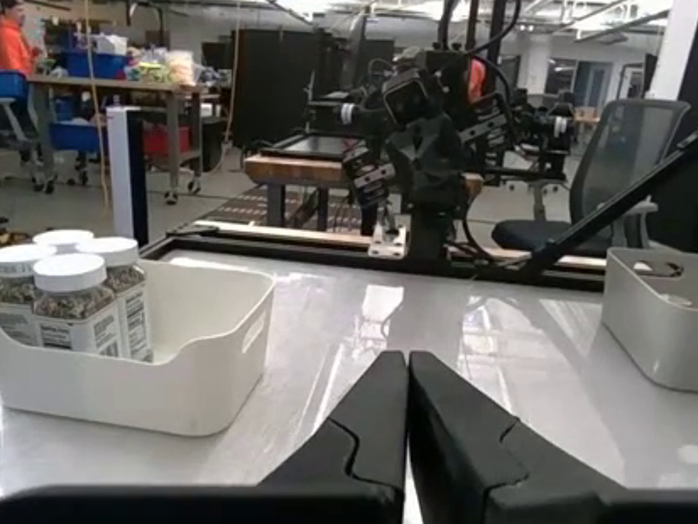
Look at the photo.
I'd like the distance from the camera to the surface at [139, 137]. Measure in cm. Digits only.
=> 287.6
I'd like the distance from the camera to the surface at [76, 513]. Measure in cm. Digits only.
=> 3.3
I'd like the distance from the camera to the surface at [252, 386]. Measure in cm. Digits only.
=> 44.0
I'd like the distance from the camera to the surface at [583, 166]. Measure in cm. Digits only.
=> 226.4
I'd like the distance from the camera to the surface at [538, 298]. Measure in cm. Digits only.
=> 68.3
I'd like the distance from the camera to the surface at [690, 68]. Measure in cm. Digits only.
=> 352.9
